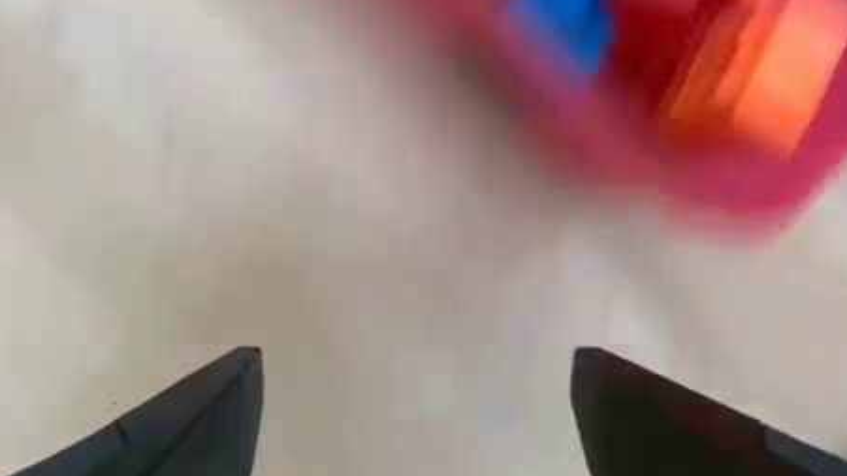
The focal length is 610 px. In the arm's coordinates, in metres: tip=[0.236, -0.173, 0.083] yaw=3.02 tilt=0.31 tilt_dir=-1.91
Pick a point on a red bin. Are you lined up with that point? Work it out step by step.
Red bin: at (735, 130)
Where the gripper would land: (374, 308)
Error right in the image ≈ 0.084 m
Error up in the image ≈ 0.050 m
Image right, in the arm's axes = (cos(yaw), sin(yaw)) = (cos(3.02), sin(3.02)) = (-0.993, 0.121)
Image up, in the arm's axes = (-sin(yaw), cos(yaw)) = (-0.121, -0.993)
Move = error right × image right + error up × image up = 0.084 × (-0.993, 0.121) + 0.050 × (-0.121, -0.993) = (-0.089, -0.039) m
New position = tip + move = (0.236, -0.173) + (-0.089, -0.039) = (0.147, -0.212) m
Distance to move = √((-0.089)² + (-0.039)²) = 0.097 m
Lined up (within 0.02 m)? 0.097 ≥ 0.02, so no
